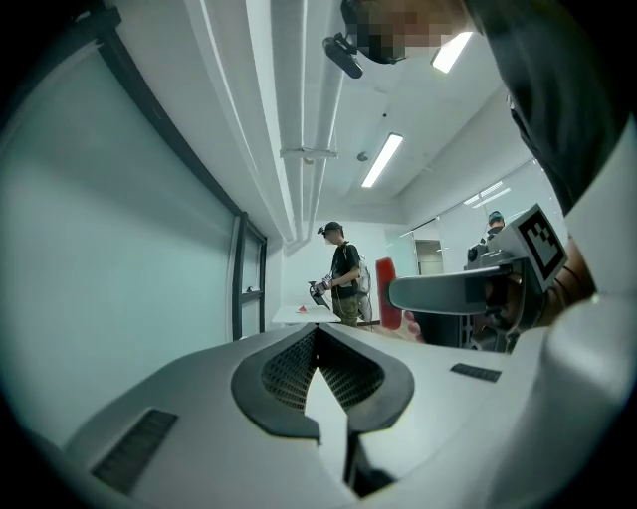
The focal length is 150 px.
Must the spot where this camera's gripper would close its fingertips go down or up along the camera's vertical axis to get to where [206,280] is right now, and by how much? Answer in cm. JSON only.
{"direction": "down", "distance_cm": 16.2}

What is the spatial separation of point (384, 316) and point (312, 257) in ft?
10.676

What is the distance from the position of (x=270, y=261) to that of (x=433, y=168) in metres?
3.795

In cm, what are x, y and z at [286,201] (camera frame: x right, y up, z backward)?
(-40.0, 64.2, -184.1)

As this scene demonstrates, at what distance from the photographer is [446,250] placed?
2.598 metres

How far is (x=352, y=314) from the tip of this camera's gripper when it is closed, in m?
1.531

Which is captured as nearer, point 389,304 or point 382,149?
point 389,304

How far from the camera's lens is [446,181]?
7.815ft

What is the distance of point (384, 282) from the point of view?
10.8 cm

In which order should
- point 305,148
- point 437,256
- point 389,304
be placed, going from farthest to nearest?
point 437,256, point 305,148, point 389,304

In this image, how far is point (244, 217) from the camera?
142.1 cm

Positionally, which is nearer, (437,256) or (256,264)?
(256,264)

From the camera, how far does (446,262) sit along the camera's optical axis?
259.3 cm

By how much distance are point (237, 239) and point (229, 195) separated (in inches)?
17.21

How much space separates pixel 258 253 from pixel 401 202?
13.316 ft

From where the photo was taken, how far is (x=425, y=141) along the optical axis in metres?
2.041

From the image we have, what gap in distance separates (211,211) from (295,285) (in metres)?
2.459

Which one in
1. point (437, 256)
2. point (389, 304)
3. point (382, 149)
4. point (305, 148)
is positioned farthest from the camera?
point (437, 256)

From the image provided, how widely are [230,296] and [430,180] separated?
4.279m

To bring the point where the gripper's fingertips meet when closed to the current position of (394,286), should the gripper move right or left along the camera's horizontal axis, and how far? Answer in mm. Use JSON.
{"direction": "right", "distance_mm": 47}

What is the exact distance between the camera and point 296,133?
0.815 m

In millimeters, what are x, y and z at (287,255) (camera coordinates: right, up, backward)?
(-681, -100, -3318)

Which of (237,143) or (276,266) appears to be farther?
(276,266)

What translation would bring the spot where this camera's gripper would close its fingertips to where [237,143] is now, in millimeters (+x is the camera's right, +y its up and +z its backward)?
(-428, 620, -523)

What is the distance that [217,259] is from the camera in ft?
3.599

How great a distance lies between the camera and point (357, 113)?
5.597 ft

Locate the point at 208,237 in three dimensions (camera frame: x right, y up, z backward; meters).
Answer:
(-0.804, 0.107, -0.967)
